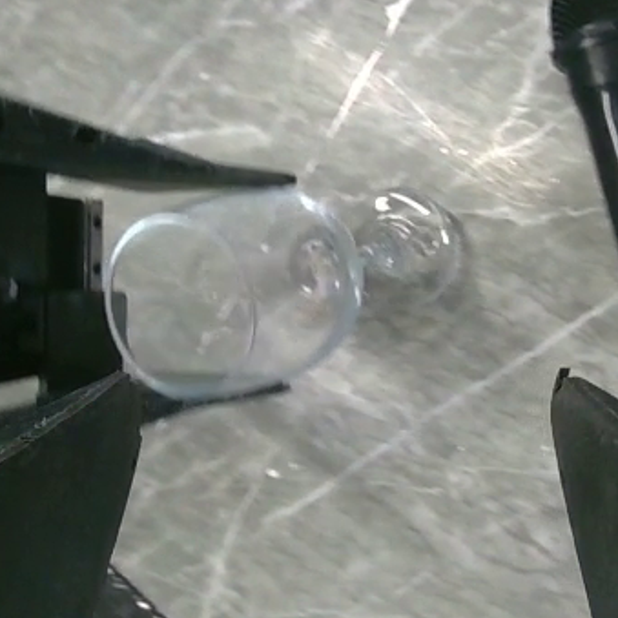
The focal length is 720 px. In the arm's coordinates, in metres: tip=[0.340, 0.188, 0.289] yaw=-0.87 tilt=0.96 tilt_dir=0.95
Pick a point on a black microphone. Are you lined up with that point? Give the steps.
Black microphone: at (600, 31)
Going straight down, the gripper lands at: (528, 351)
Offset right in the image ≈ 0.044 m
Offset up in the image ≈ 0.156 m
Image right, in the arm's axes = (cos(yaw), sin(yaw)) = (cos(-0.87), sin(-0.87)) = (0.645, -0.764)
Image up, in the arm's axes = (-sin(yaw), cos(yaw)) = (0.764, 0.645)
Move = offset right · image right + offset up · image up = 0.044 · (0.645, -0.764) + 0.156 · (0.764, 0.645) = (0.148, 0.067) m
Goal = tip + move = (0.340, 0.188) + (0.148, 0.067) = (0.488, 0.255) m
Length of the move = √(0.148² + 0.067²) = 0.162 m
Lined up (within 0.02 m)? 0.162 ≥ 0.02, so no
